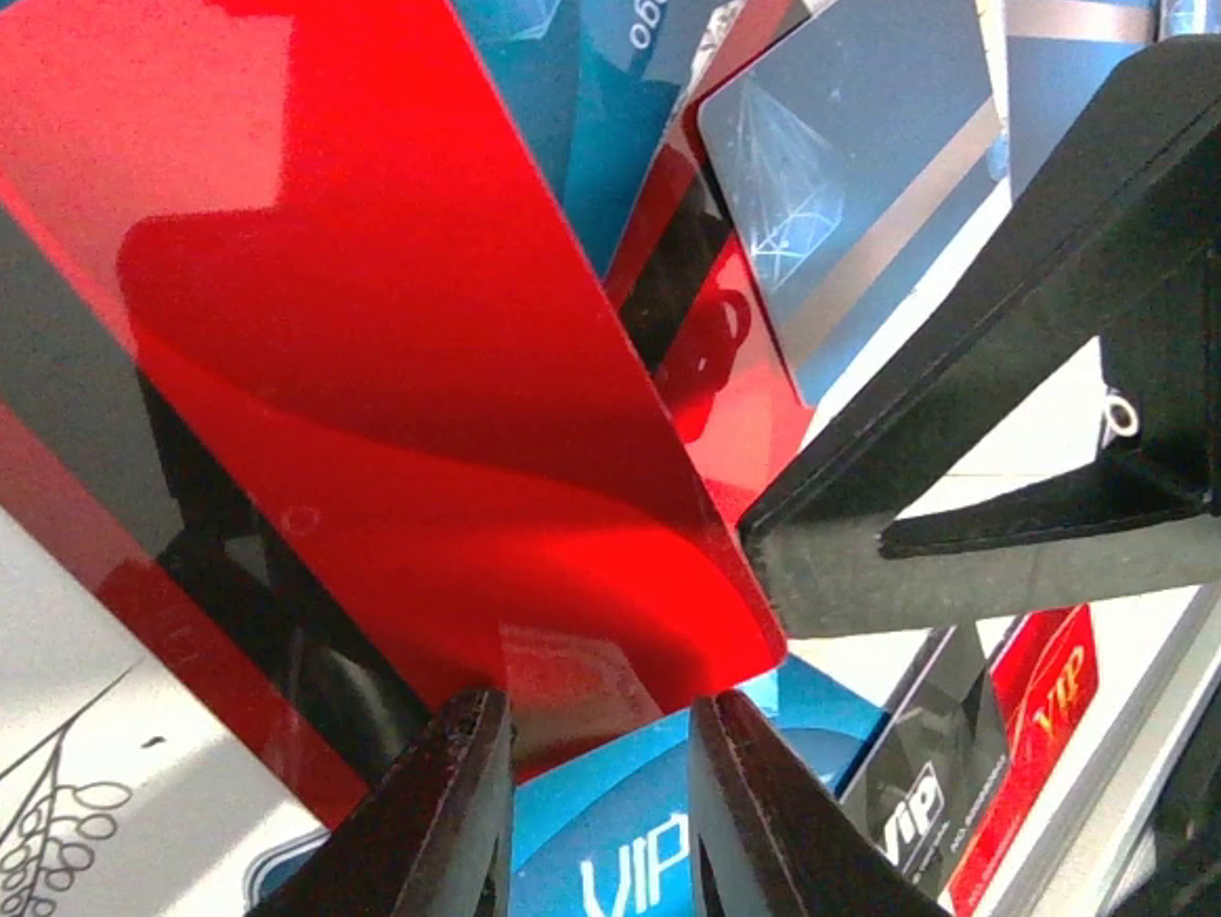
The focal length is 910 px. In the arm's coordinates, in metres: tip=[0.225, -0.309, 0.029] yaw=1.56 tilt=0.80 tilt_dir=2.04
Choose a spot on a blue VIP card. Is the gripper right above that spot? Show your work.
Blue VIP card: at (852, 131)
Spot straight below the gripper: (575, 725)
Offset right in the image ≈ 0.075 m
Offset up in the image ≈ 0.075 m
Image right, in the arm's axes = (cos(yaw), sin(yaw)) = (cos(1.56), sin(1.56)) = (0.011, 1.000)
Image up, in the arm's axes = (-sin(yaw), cos(yaw)) = (-1.000, 0.011)
Move = offset right * image right + offset up * image up = 0.075 * (0.011, 1.000) + 0.075 * (-1.000, 0.011) = (-0.074, 0.076) m
New position = tip + move = (0.225, -0.309) + (-0.074, 0.076) = (0.151, -0.233) m
Length of the move = sqrt((-0.074)^2 + 0.076^2) = 0.106 m
Lined up (within 0.02 m)? 0.106 >= 0.02, so no
